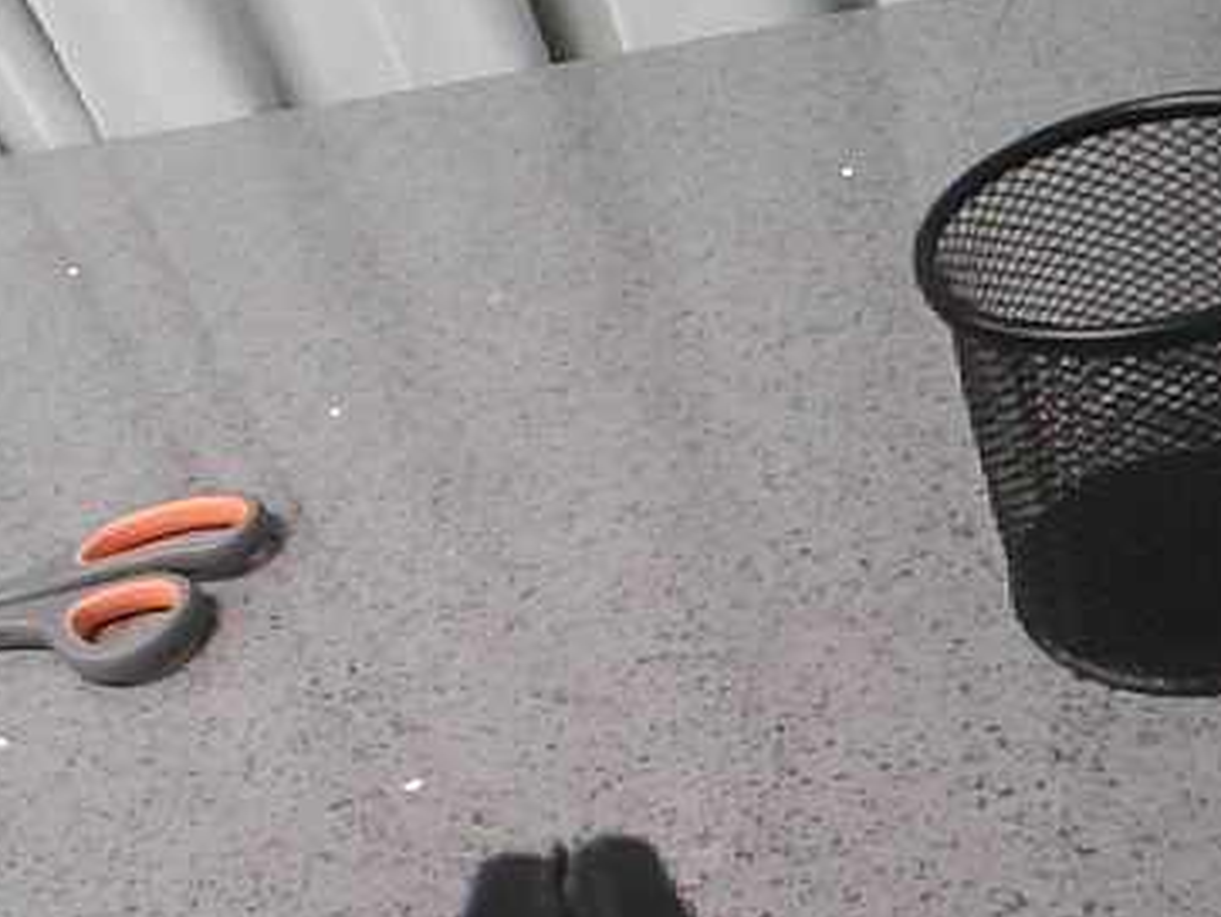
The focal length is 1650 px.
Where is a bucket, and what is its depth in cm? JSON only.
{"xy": [1182, 400], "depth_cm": 30.2}
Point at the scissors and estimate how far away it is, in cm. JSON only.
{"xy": [25, 610], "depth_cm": 52.5}
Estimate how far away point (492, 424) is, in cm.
53.1
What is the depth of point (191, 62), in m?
0.83
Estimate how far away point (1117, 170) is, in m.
0.36
